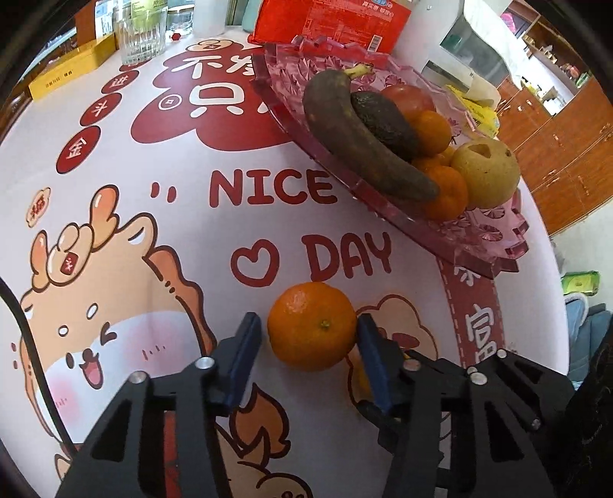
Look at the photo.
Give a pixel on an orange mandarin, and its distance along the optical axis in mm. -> <312, 326>, 101 millimetres
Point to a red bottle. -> No red bottle in this image
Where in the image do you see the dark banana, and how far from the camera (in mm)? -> <364, 141>, 128 millimetres
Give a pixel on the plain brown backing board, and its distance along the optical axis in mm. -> Not found
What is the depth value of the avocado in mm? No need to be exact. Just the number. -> 144
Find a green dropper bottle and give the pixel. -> Green dropper bottle not visible
